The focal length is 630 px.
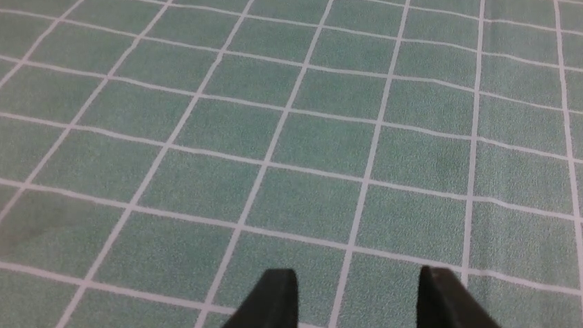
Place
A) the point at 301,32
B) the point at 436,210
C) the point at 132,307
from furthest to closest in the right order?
the point at 301,32, the point at 436,210, the point at 132,307

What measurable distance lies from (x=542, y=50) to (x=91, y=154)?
270 mm

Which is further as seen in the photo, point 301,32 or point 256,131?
point 301,32

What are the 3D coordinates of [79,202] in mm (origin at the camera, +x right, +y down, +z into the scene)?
(-92, 17, 282)

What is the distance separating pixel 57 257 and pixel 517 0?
33.4 cm

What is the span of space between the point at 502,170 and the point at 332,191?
0.086 m

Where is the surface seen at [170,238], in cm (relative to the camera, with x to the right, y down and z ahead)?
(-5.1, 3.2, 27.0)

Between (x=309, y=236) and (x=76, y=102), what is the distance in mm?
146

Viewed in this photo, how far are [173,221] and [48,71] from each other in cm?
13.0

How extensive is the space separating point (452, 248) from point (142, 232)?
0.437 feet

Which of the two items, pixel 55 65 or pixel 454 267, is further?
pixel 55 65

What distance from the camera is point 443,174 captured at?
301 mm

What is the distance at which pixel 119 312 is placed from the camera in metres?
0.244

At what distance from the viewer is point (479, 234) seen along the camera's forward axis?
27.5 cm

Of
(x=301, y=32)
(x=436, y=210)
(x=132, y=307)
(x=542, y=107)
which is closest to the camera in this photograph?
(x=132, y=307)

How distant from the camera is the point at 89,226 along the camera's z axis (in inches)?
10.77

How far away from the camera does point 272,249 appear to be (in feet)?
0.876

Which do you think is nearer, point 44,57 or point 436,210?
point 436,210

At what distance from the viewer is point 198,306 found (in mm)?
247

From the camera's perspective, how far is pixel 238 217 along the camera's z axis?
0.915ft

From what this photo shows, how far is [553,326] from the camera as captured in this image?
24.4 centimetres

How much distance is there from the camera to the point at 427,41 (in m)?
0.383

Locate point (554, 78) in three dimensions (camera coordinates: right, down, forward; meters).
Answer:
(0.155, -0.051, 0.360)
